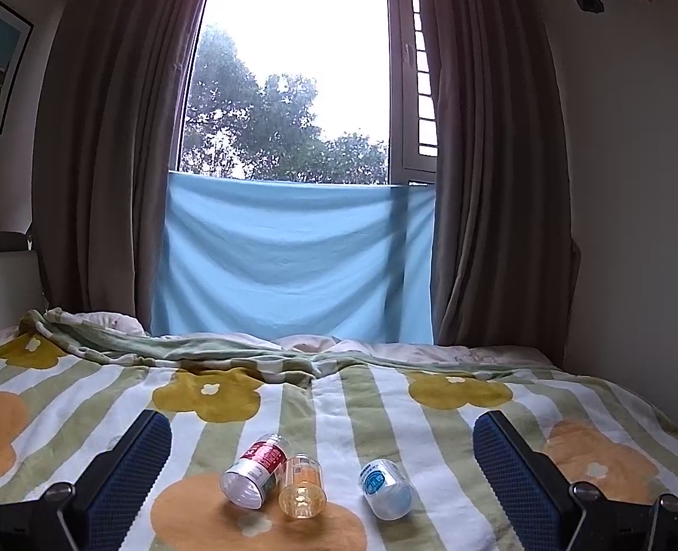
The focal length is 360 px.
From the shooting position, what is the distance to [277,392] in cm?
71.9

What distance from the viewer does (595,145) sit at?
0.956 meters

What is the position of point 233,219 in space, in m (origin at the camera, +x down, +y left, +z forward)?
(-0.208, 0.384, 1.273)

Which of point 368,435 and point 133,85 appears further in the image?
point 133,85

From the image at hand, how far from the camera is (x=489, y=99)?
1078mm

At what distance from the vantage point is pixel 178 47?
1.085 m

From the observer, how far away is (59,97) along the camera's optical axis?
98.8cm

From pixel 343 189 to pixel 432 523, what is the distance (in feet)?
3.770

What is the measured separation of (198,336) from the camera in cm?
90.8

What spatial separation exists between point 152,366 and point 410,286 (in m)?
0.967

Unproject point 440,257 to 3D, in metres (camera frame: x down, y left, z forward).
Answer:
(-0.069, -0.366, 1.265)

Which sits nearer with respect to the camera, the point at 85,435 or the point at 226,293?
the point at 85,435

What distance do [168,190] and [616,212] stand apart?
1.579 m

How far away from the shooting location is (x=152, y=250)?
1179 mm

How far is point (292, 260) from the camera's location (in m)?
1.303

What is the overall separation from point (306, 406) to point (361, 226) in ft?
2.651

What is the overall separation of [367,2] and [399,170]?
2.556 feet

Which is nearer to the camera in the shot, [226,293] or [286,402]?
[286,402]

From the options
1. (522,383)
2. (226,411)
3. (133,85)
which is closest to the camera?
(226,411)

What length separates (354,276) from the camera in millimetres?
1341

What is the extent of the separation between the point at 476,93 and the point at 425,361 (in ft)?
3.030

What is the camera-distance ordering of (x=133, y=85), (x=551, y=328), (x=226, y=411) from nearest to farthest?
1. (x=226, y=411)
2. (x=133, y=85)
3. (x=551, y=328)

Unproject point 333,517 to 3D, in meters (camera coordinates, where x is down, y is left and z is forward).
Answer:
(0.300, 0.004, 0.376)
